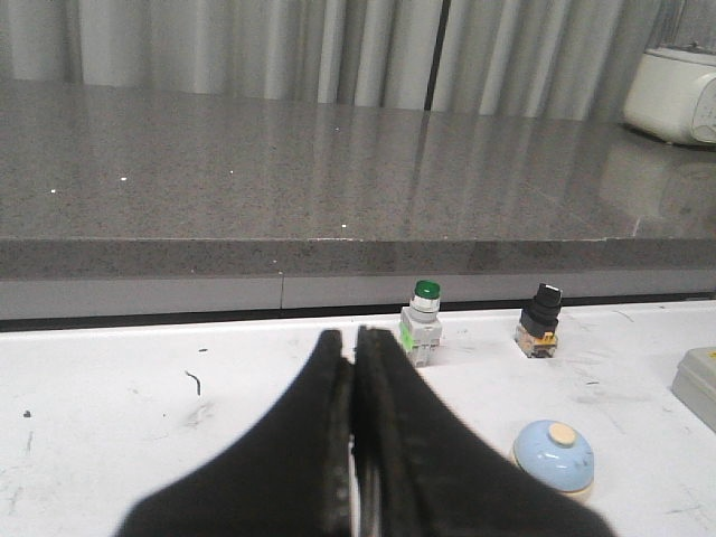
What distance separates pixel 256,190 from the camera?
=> 63.7 centimetres.
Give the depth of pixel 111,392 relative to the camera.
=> 45.4 centimetres.
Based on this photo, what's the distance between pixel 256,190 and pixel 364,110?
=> 52.9 centimetres.
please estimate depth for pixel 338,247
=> 55.0 centimetres.
